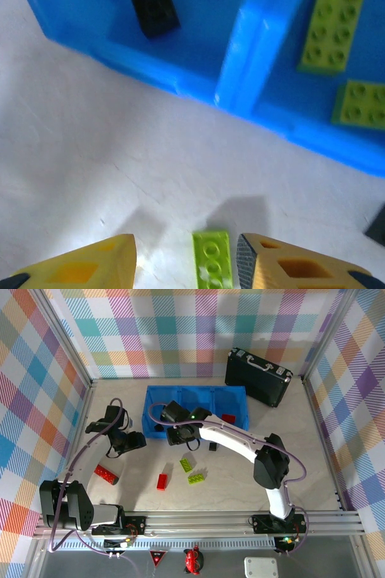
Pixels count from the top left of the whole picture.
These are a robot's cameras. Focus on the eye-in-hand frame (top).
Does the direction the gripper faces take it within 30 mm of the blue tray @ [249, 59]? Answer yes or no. no
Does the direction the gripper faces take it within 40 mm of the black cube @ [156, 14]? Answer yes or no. no
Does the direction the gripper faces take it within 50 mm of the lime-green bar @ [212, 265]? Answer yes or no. no
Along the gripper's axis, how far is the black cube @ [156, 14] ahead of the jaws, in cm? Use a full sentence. Looking down the gripper's axis, the fingertips are behind the black cube @ [156, 14] by 16.7 cm.
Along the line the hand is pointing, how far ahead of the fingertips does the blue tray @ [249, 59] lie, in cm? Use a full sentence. Only counting the approach direction, the blue tray @ [249, 59] is forward of the fingertip plane by 6.9 cm.
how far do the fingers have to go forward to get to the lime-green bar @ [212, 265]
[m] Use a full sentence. Depth-wise, along the approach, the lime-green bar @ [212, 265] lies in front of the fingers by 0.084 m.
